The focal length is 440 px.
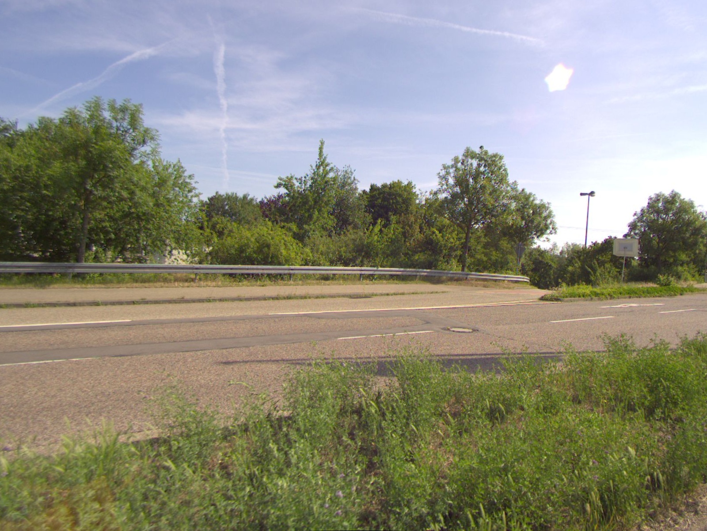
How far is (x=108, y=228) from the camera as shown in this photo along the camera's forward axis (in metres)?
18.3

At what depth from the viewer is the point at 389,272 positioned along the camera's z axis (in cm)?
2401

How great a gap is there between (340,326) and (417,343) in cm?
206

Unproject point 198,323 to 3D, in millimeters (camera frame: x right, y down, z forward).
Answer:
(-2982, 1075, 8419)

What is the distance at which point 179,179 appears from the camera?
2141 centimetres

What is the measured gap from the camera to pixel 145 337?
6843mm

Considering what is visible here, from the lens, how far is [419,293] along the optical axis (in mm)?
16966

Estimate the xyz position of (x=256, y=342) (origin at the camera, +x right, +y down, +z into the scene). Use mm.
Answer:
(-1427, 1100, 6460)

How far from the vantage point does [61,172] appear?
1330cm

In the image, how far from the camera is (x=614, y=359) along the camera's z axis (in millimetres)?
4507

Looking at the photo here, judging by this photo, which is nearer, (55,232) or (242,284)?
(242,284)

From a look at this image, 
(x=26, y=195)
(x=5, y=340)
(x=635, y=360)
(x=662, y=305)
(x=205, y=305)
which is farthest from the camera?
(x=26, y=195)

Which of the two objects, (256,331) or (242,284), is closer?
(256,331)

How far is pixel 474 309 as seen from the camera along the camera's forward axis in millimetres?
12174

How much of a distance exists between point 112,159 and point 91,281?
3.99 metres

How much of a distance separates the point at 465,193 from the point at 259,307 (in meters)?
17.6

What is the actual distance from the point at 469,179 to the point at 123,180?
1915 centimetres

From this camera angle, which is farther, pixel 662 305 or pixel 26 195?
pixel 26 195

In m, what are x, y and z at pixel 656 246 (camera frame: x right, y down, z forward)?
(26.70, -1.59, 37.85)

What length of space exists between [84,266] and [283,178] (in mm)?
16879

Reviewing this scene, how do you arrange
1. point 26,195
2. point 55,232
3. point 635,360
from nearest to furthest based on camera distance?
point 635,360 → point 26,195 → point 55,232

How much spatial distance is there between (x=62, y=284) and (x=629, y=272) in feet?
135

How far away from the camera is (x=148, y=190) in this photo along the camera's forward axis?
15.6 m
